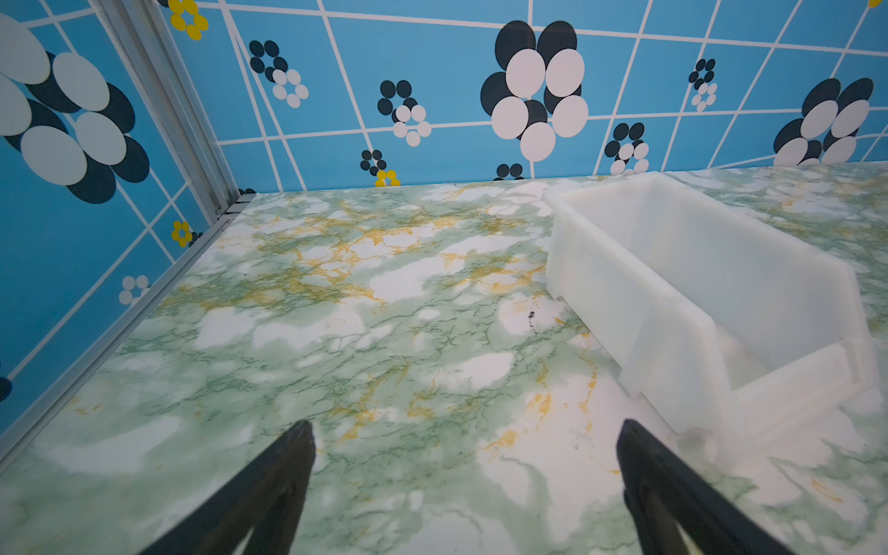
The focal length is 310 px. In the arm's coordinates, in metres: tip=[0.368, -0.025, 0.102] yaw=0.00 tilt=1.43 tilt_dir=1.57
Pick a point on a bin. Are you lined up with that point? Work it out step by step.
Bin: at (625, 287)
Going straight down, the gripper lands at: (462, 549)
Error right in the picture ≈ 0.100 m
Error up in the picture ≈ 0.096 m
Picture right, in the arm's axes = (cos(yaw), sin(yaw)) = (cos(0.00), sin(0.00)) = (1.000, 0.000)
Picture up, in the arm's axes = (-sin(yaw), cos(yaw)) = (0.000, 1.000)
Move = error right × picture right + error up × picture up = 0.100 × (1.000, 0.000) + 0.096 × (0.000, 1.000) = (0.100, 0.096) m
Goal = tip + move = (0.368, -0.025) + (0.100, 0.096) = (0.468, 0.071) m
Distance to move = √(0.100² + 0.096²) = 0.139 m
Lined up (within 0.02 m)? 0.139 ≥ 0.02, so no
